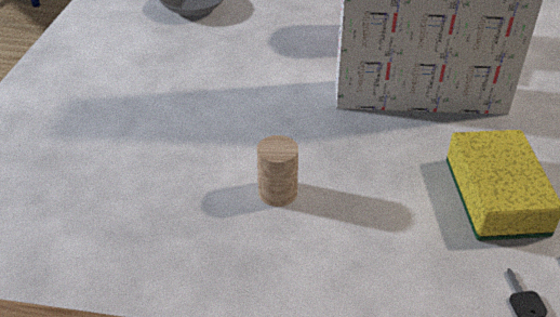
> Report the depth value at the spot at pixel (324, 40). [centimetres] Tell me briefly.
Roughly 81.0 centimeters.
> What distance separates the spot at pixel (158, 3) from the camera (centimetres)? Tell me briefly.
87.7 centimeters, roughly.
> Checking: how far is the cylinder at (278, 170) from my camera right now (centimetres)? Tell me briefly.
56.2 centimeters, roughly.
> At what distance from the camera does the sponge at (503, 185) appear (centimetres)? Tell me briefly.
Maybe 55.9 centimeters.
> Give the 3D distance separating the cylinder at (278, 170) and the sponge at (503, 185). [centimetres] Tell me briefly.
20.0 centimeters
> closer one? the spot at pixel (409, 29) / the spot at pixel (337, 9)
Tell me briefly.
Closer: the spot at pixel (409, 29)
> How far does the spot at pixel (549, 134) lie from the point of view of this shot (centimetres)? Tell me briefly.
Roughly 67.0 centimeters from the viewpoint.
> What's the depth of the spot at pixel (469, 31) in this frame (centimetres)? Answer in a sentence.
The depth is 63.1 centimeters.
